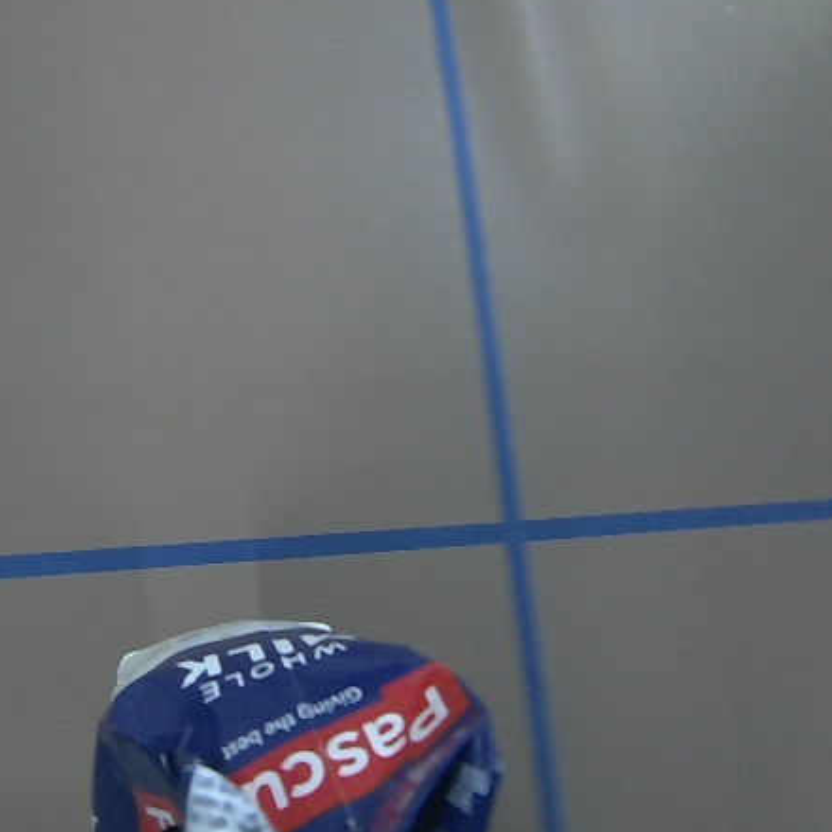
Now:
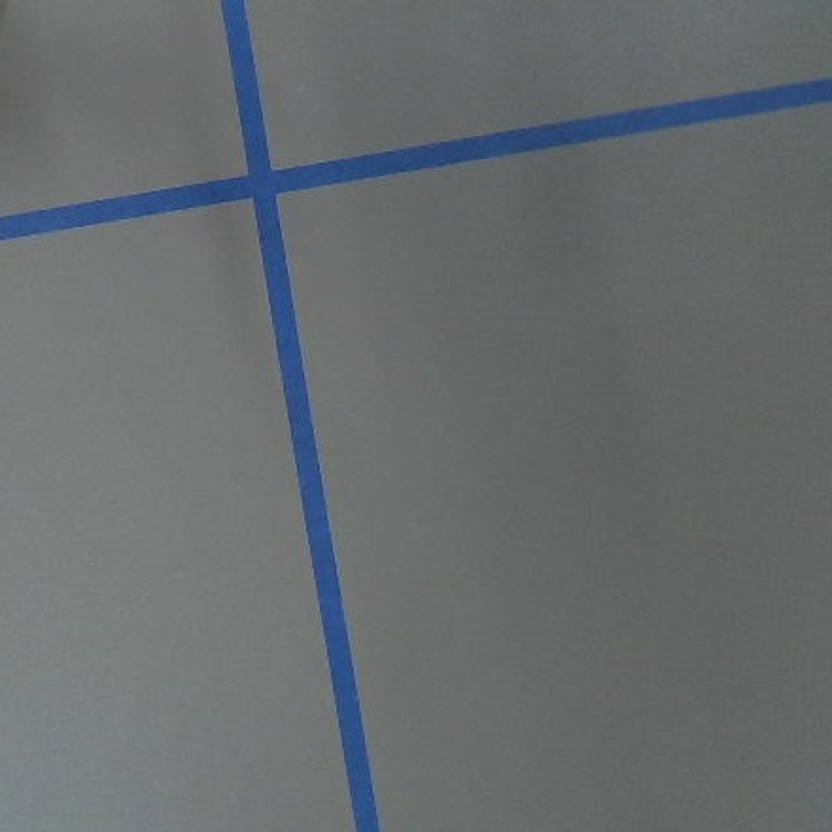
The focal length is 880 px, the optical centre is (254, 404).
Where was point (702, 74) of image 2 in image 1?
[37, 529]
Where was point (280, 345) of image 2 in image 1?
out of view
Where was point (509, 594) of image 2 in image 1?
out of view
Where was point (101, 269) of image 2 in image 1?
out of view
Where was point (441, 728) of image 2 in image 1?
out of view
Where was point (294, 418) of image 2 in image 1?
out of view
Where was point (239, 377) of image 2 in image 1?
out of view
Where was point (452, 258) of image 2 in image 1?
out of view
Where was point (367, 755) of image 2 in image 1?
out of view
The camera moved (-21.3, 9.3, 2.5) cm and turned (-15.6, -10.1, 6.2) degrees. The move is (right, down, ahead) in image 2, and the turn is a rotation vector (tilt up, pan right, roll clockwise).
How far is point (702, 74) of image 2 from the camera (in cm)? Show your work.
Same point in image 1: (37, 529)
Lens distortion: small
Corrected for the turn = (37, 529) rotated by (15.6, 10.1, -6.2) degrees = (199, 301)
Parallax in x = 199 - 702 = -503 px
Pixels from centre = 199 - 254 = -55 px
Depth = (focal length × move right - pixels from centre × move ahead) / parallax = (880 × (-21.3) - (-55) × 2.5) / (-503) = (-18744 - (-137.5)) / (-503) = -18606.5 / (-503) = 37.0 cm
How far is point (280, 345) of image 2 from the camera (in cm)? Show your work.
Same point in image 1: out of view, so can't triangulate
Depth by eye ≈ 37.4 cm
